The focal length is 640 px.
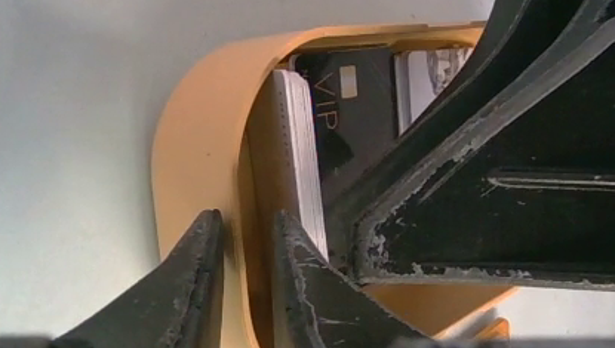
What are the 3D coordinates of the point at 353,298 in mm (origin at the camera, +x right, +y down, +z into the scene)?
(7, 18, 96)

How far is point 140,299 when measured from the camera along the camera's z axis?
9.2cm

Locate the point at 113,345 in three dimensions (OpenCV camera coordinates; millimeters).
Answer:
(-23, 20, 74)

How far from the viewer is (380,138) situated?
0.723 ft

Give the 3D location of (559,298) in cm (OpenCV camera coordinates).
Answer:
(14.4, 7.1, 38.2)

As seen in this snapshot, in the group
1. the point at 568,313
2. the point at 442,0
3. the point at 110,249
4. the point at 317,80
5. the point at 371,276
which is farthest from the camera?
the point at 568,313

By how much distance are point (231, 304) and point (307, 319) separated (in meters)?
0.062

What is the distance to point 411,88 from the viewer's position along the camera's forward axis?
8.81 inches

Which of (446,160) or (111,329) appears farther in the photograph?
(446,160)

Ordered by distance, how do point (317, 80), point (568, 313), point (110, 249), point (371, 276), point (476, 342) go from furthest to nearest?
point (568, 313), point (317, 80), point (110, 249), point (371, 276), point (476, 342)

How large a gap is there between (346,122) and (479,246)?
8.4 centimetres

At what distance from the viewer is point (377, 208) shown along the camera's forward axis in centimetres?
13.7

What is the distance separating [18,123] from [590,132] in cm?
13.4

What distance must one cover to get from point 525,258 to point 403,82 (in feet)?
0.313

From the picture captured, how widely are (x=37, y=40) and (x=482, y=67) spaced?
11.9cm

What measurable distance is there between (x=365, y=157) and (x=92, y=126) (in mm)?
93

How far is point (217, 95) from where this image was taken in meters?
0.154

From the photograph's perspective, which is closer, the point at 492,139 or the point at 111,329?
the point at 111,329

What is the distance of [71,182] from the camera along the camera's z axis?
0.162 metres

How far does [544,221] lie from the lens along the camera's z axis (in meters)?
0.142

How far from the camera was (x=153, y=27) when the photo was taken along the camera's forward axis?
176 mm

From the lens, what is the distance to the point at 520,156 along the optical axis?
142 millimetres
